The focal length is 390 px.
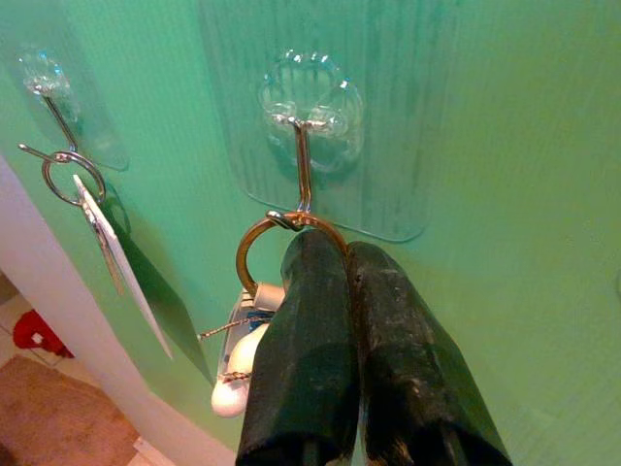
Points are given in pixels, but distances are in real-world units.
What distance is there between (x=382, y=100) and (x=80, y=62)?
11.0 centimetres

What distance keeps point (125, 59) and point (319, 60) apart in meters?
0.07

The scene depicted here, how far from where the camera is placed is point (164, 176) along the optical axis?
0.14 metres

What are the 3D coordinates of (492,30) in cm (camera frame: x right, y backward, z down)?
(3.1, -6.7, -3.4)

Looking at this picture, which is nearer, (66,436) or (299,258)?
(299,258)

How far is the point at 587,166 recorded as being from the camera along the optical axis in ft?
0.23

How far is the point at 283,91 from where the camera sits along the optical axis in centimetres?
9.7

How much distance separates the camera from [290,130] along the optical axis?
0.334ft

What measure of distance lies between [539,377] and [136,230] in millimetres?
164

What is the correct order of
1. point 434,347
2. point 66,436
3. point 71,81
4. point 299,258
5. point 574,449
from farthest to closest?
1. point 66,436
2. point 71,81
3. point 574,449
4. point 299,258
5. point 434,347

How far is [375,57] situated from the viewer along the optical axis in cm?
8.0

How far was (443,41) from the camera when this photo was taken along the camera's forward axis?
2.80 inches

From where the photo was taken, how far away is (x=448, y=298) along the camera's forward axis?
10.5cm

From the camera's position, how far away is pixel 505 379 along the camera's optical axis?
110mm

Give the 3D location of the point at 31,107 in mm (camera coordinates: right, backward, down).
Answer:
(-118, -166, -52)

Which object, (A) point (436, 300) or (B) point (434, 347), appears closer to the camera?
(B) point (434, 347)

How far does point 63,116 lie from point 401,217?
5.57 inches
